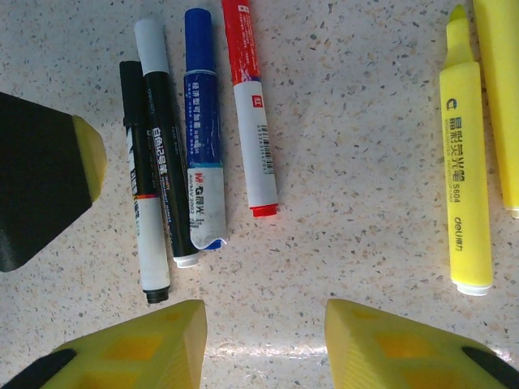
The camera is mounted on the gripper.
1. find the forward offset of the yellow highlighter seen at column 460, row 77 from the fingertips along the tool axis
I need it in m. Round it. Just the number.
0.07
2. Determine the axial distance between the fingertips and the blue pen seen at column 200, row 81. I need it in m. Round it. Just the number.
0.11
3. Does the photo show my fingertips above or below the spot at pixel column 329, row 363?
above
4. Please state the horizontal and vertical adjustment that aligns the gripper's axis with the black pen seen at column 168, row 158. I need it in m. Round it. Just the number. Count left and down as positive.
(0.05, -0.01)
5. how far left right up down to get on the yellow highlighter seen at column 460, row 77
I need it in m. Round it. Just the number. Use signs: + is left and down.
(-0.08, -0.06)
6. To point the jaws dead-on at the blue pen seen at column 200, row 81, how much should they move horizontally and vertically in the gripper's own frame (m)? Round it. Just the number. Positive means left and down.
(0.03, -0.05)
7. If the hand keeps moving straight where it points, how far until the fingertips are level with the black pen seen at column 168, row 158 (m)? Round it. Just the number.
0.10
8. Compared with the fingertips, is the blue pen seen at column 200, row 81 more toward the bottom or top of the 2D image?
top
